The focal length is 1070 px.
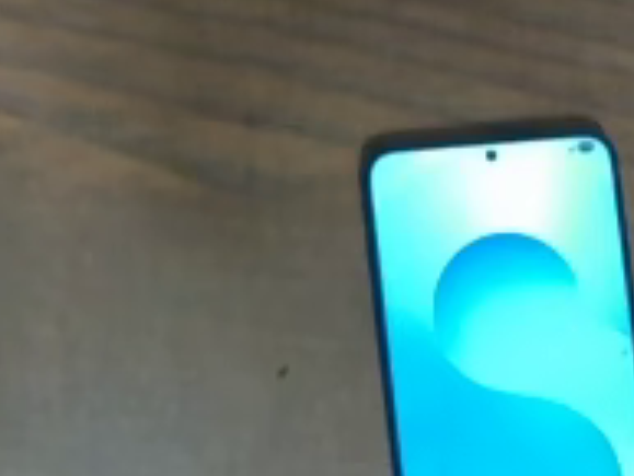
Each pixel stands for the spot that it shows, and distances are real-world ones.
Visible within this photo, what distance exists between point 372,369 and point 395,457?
2.6 cm

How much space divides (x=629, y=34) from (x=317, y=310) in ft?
0.42

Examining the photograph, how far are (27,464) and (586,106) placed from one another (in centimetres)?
19.0

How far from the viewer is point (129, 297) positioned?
302mm

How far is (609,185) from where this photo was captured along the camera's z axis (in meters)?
0.31

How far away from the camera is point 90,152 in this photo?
30.6 centimetres

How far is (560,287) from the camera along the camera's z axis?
302 millimetres

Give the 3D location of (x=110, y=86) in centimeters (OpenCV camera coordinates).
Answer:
(-5.7, -4.2, 30.9)

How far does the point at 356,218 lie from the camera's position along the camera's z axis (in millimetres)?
309

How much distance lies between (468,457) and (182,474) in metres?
0.08

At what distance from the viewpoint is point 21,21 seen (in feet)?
1.01

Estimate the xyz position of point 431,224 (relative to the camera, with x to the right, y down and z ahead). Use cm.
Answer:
(3.3, -0.3, 30.2)

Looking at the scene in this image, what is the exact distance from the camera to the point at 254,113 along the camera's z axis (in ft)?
1.02

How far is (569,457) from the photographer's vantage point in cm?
29.6

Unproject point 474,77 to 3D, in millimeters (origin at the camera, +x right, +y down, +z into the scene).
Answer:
(47, -48, 317)

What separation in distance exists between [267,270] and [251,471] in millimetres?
56

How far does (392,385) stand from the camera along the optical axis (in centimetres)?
29.7
